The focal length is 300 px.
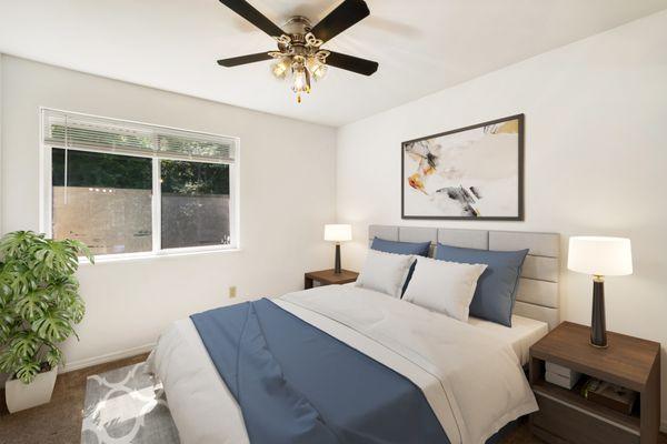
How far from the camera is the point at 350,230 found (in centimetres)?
376

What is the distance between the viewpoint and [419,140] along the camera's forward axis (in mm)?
3109

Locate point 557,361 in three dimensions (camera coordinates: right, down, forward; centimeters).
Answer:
(123, 77, 167)

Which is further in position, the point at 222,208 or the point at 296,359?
the point at 222,208

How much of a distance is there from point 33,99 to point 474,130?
11.8 ft

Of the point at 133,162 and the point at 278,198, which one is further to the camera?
the point at 278,198

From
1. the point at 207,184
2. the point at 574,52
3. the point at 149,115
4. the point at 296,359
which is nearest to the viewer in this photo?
the point at 296,359

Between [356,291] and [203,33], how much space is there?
227 centimetres

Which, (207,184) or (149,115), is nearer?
(149,115)

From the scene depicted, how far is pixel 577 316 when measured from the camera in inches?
84.0

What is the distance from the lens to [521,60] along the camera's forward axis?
2.34 m

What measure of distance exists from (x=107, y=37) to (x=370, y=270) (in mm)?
2630

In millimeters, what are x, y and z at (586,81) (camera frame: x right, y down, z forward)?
(1712, -952, 2059)

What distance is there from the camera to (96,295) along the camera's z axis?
263 cm

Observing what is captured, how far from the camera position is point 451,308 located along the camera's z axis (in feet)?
7.03

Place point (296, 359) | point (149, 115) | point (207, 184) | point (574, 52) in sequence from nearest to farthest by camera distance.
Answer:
point (296, 359) < point (574, 52) < point (149, 115) < point (207, 184)

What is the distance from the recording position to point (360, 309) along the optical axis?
7.36ft

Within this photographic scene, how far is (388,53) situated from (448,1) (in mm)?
600

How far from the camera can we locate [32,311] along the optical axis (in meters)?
1.94

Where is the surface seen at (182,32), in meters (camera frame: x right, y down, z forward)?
(-0.97, -1.23, 1.97)

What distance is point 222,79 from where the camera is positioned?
8.66 feet

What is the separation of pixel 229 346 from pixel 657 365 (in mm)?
2451

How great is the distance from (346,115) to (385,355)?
287 cm
